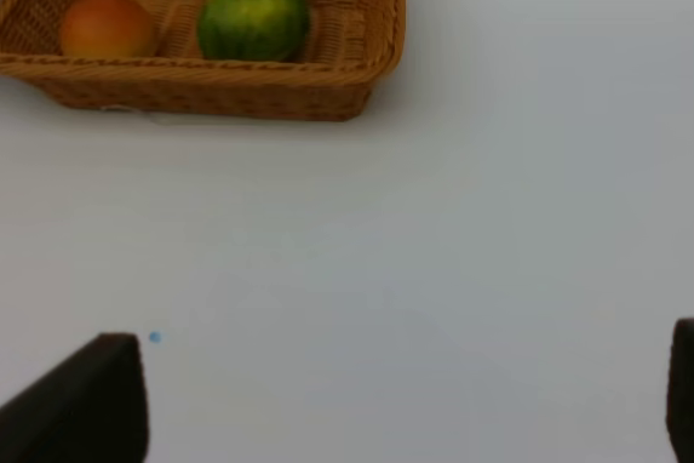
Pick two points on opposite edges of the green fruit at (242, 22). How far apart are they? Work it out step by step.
Physical size ~ 8.0 cm
Opposite edges: (199, 22), (309, 22)
Size in pixels = 309 - 199 = 110 px
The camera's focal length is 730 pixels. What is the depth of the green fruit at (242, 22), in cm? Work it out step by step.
Distance = focal length * physical size / size in pixels = 730 * 8.0 / 110 = 53.1 cm
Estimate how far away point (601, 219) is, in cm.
47.6
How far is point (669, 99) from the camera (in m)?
0.551
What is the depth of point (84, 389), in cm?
9.9
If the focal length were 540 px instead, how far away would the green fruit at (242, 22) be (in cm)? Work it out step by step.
Distance = focal length * physical size / size in pixels = 540 * 8.0 / 110 = 39.3 cm
